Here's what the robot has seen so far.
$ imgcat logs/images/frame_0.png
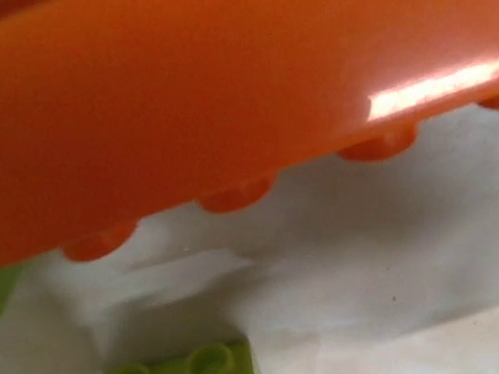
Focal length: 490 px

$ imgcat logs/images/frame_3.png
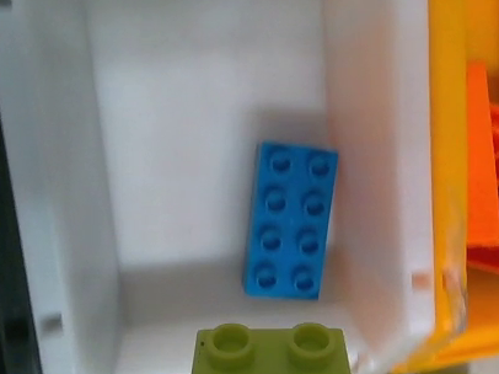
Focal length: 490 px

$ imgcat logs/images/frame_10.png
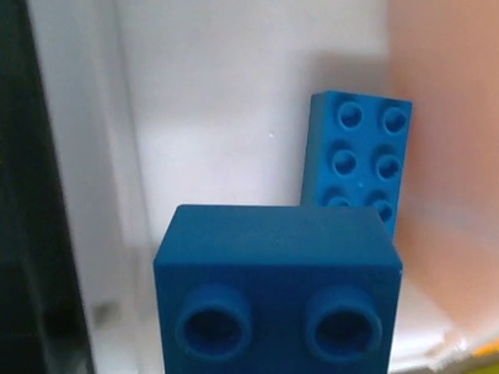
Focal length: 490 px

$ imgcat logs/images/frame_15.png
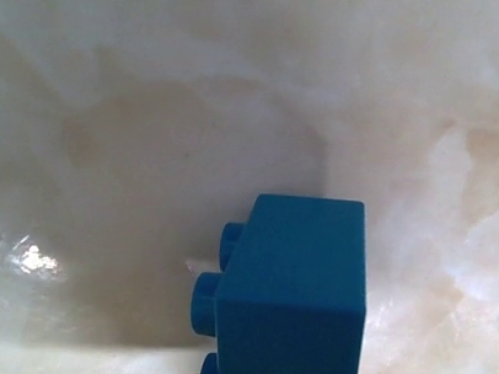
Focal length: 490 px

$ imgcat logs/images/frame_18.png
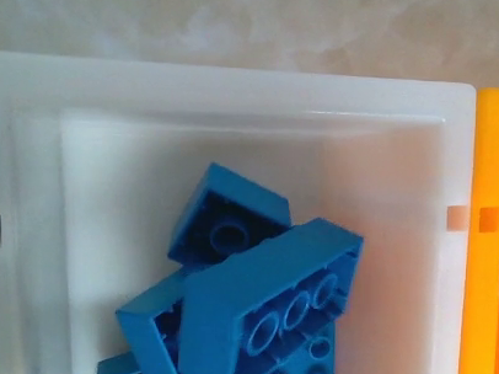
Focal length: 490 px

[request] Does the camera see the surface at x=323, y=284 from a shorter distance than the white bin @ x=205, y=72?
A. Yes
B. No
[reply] B. No
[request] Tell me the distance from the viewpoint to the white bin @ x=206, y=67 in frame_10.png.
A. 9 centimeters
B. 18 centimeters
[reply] B. 18 centimeters
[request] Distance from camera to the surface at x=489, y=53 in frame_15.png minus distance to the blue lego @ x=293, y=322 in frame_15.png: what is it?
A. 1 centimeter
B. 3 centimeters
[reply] B. 3 centimeters
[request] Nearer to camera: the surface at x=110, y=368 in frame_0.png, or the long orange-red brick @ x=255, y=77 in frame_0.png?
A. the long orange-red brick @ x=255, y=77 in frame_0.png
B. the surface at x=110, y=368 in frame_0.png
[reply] A. the long orange-red brick @ x=255, y=77 in frame_0.png
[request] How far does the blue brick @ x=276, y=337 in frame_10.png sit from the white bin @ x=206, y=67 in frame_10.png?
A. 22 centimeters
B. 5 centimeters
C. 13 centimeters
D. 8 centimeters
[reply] C. 13 centimeters
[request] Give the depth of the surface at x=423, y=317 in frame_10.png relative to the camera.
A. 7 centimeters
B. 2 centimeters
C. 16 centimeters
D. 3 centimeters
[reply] C. 16 centimeters
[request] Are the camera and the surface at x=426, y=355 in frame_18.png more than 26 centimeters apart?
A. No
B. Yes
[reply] A. No
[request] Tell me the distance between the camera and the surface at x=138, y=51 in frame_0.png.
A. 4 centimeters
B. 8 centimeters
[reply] A. 4 centimeters
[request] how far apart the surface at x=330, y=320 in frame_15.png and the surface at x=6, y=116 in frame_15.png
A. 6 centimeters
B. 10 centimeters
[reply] A. 6 centimeters
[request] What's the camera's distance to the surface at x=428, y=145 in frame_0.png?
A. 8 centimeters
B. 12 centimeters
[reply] A. 8 centimeters
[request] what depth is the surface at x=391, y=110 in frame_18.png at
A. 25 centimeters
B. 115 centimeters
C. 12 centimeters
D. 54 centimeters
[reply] C. 12 centimeters
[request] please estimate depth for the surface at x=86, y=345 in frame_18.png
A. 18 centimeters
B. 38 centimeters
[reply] A. 18 centimeters
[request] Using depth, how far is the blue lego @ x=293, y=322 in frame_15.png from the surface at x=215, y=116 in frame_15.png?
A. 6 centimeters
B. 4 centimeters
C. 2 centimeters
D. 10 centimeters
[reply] B. 4 centimeters
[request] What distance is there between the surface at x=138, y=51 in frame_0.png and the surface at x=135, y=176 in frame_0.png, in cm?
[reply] 1 centimeter.
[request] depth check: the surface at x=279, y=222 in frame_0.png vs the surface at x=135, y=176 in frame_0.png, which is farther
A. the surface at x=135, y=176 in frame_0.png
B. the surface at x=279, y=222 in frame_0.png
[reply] B. the surface at x=279, y=222 in frame_0.png
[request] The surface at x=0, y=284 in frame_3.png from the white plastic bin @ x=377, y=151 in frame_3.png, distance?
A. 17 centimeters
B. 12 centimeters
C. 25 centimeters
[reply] B. 12 centimeters
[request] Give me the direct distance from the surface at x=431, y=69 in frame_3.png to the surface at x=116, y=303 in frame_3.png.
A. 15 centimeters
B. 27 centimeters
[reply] A. 15 centimeters
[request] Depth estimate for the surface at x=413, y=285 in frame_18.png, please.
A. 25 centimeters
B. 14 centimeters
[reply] B. 14 centimeters
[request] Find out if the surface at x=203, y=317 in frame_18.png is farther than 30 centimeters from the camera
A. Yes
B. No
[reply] B. No
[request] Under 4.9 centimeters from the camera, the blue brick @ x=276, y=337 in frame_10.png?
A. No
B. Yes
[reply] A. No
